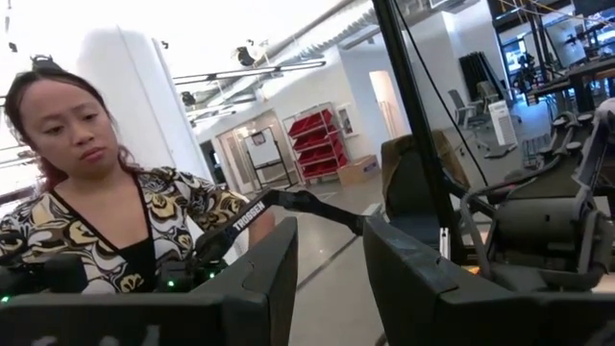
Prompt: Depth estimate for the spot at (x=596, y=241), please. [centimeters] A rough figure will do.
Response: 25 centimeters.

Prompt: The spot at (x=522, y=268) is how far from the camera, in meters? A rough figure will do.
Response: 0.26 meters, roughly.

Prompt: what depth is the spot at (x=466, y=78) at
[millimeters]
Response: It's about 5245 millimeters away.

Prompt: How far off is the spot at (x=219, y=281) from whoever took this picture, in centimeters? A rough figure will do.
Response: 6 centimeters from the camera.

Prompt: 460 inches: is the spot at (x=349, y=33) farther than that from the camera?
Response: Nope

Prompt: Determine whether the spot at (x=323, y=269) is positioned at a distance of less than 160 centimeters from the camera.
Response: Nope

